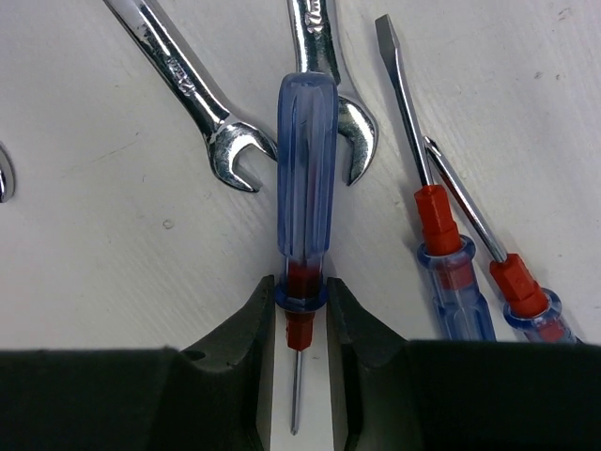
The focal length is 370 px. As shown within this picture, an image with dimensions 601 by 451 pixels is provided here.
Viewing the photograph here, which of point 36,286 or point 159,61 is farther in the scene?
point 36,286

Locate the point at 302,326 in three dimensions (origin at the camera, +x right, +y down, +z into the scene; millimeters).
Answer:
(-1, 37, 139)

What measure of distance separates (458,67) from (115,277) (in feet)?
0.497

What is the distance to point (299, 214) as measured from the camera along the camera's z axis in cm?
11.9

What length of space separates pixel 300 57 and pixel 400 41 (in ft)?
0.108

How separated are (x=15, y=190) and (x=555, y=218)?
0.674 feet

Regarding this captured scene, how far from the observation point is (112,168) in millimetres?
135

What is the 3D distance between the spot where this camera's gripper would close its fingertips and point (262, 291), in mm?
29

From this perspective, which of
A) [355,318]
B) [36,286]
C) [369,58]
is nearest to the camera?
[355,318]

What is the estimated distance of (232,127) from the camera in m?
0.126

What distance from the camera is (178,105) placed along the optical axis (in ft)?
0.417

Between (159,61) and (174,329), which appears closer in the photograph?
(159,61)

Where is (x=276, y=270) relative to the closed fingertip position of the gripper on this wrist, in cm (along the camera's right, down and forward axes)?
(-0.9, -0.6, 0.0)

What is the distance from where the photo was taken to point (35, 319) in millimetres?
160

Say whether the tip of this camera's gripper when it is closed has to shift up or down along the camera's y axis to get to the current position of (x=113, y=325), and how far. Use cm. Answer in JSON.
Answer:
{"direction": "down", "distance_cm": 1.9}

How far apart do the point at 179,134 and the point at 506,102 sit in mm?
113

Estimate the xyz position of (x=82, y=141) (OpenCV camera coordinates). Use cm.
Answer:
(-8.1, -3.1, 13.2)

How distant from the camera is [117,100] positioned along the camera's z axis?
12.7 cm

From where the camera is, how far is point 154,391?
0.032m

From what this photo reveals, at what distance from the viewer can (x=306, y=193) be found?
0.116 metres

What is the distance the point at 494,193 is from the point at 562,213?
0.028m

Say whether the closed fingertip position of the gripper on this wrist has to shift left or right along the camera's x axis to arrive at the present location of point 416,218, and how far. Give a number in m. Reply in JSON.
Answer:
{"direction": "right", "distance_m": 0.044}

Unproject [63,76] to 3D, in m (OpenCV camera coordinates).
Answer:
(-0.083, -0.052, 0.125)

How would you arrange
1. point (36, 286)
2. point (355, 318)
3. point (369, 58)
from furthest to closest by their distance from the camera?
point (36, 286) > point (369, 58) > point (355, 318)

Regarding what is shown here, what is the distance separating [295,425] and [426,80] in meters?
0.154

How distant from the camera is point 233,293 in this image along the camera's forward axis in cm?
15.3
